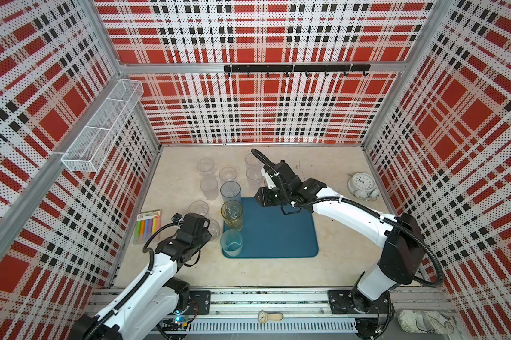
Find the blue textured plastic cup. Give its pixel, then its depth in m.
(230, 190), 0.942 m
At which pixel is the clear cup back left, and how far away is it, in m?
(227, 174), 1.081 m
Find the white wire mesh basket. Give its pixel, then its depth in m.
(91, 147), 0.707 m
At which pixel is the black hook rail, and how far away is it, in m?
(287, 69), 0.896 m
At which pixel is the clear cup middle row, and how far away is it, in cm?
(227, 174), 108.2 cm
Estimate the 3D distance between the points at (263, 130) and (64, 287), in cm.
101.9
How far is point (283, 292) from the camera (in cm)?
78.1
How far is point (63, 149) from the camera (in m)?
0.63
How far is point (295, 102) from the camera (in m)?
1.08
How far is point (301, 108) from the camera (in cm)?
112.0
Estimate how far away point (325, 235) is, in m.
0.91
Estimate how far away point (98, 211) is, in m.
0.81
